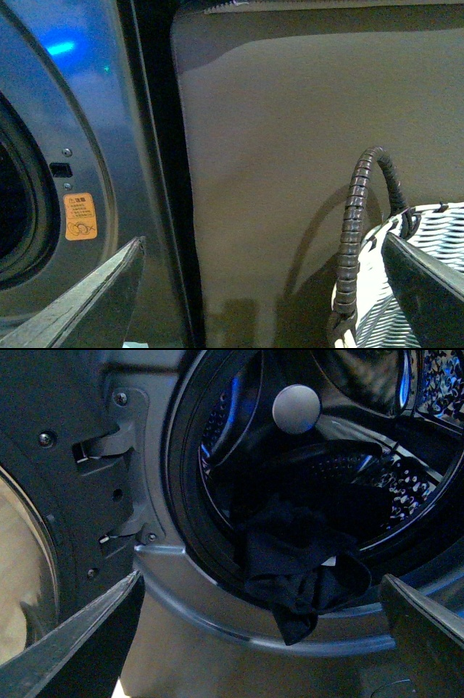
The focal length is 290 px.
The distance between the camera and the door seal @ 181,517 comes out to 32.2 cm.
The side of the gripper that the door seal @ 181,517 is on is the left.
